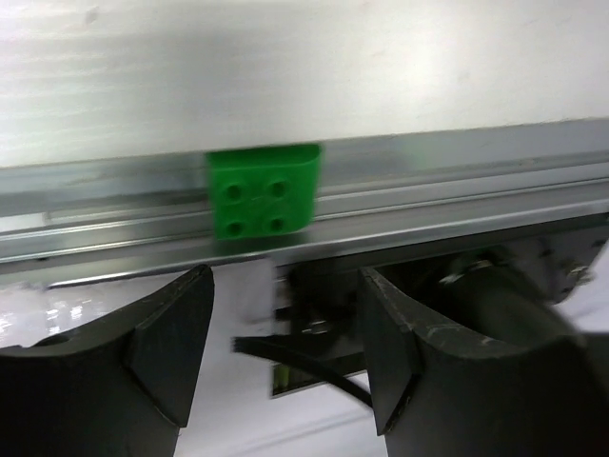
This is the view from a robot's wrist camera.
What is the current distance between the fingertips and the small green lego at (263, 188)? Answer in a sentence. I'd put it at 3.6 cm.
